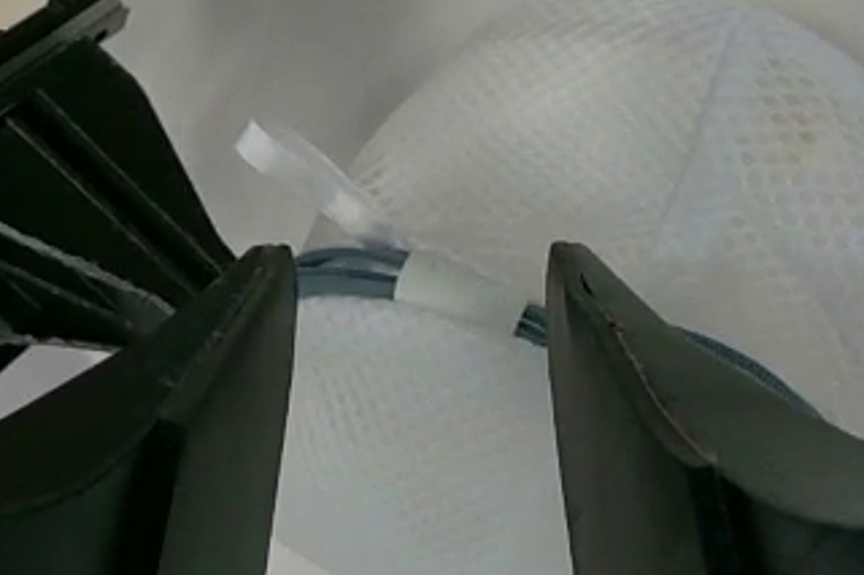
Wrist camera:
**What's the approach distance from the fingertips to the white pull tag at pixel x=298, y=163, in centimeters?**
4.6 centimeters

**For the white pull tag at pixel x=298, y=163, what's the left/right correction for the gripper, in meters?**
left 0.023 meters

